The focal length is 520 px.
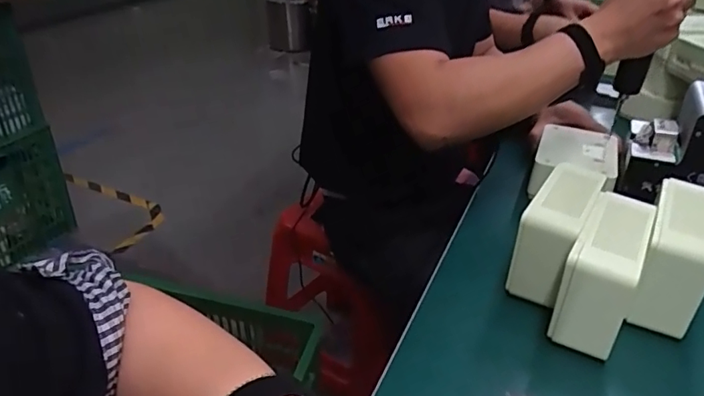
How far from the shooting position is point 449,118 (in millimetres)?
607

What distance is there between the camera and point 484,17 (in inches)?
38.92

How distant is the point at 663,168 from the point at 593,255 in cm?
29.7

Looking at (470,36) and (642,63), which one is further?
(470,36)

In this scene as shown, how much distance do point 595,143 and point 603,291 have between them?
0.365m

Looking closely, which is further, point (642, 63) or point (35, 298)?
point (642, 63)

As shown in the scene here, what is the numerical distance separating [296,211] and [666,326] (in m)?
0.771

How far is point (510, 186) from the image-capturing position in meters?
0.721

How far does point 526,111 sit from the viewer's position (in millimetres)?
644

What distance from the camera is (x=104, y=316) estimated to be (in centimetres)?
29.9

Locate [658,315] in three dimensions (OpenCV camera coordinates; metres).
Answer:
(0.288, 0.110, 0.489)

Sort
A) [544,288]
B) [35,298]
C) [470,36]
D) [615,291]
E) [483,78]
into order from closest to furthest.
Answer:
[35,298], [615,291], [544,288], [483,78], [470,36]

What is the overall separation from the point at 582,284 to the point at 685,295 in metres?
0.104

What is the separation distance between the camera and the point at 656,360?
1.585 ft

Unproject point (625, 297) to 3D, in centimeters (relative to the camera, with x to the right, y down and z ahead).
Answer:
(23.1, 8.4, 44.0)

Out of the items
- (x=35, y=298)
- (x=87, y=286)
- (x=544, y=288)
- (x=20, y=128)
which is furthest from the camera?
(x=20, y=128)

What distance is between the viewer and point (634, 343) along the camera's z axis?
1.630 ft

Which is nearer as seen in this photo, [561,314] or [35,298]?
[35,298]

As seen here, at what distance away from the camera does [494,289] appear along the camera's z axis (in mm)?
556

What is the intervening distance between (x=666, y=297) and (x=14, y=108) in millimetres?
1727

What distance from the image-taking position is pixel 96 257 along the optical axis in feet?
1.094

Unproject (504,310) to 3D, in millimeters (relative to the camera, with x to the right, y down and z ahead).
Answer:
(157, 115, 536)

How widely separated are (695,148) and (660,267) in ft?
0.830
